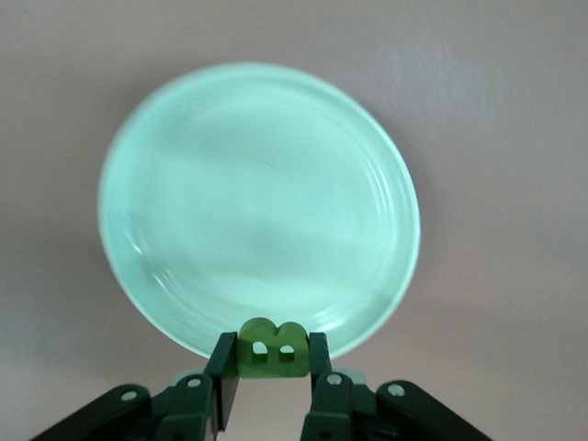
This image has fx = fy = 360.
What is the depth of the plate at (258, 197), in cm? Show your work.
Physical size ≈ 19.7 cm
Opposite edges: (98, 208), (417, 211)
Size in pixels = √((417 − 98)² + (211 − 208)²) = 319 px
Depth = focal length × physical size / size in pixels = 360 × 19.7 / 319 = 22.2 cm
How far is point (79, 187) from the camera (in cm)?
24.5
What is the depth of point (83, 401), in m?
0.309
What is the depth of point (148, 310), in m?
0.249
